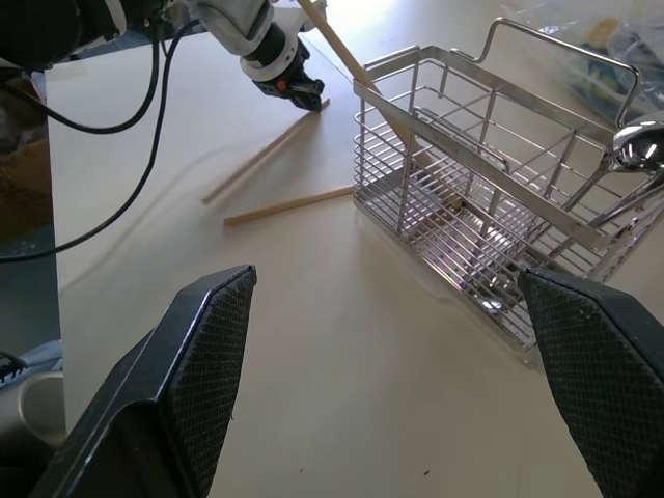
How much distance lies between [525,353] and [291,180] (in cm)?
27.6

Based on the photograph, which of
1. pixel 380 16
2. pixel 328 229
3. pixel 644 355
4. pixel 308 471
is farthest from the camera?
pixel 380 16

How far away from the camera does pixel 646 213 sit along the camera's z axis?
23.2 cm

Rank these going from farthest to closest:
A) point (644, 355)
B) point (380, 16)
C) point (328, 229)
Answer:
point (380, 16) > point (328, 229) > point (644, 355)

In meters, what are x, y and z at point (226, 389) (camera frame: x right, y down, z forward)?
(-0.019, 0.027, 0.077)

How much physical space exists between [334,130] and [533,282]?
42.7cm

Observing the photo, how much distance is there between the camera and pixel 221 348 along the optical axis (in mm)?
75

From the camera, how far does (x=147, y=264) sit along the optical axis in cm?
37.1

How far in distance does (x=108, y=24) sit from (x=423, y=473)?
36.1 centimetres

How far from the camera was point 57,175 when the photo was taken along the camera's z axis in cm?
45.0

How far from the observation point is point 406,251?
14.67 inches

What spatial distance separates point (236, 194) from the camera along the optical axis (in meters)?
0.43

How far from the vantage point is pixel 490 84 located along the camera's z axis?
0.965ft

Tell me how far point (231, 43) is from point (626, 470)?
1.331ft

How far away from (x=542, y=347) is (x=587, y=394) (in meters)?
0.02

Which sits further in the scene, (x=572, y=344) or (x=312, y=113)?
(x=312, y=113)

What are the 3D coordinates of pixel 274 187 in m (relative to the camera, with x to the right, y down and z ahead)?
(-0.055, -0.065, 0.432)

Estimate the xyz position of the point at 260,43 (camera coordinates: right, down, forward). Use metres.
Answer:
(-0.064, -0.199, 0.394)

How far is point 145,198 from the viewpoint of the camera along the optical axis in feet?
1.39

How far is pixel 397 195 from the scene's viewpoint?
410 millimetres

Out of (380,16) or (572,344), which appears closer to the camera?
(572,344)

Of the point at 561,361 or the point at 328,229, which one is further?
the point at 328,229

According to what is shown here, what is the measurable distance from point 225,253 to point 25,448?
258mm
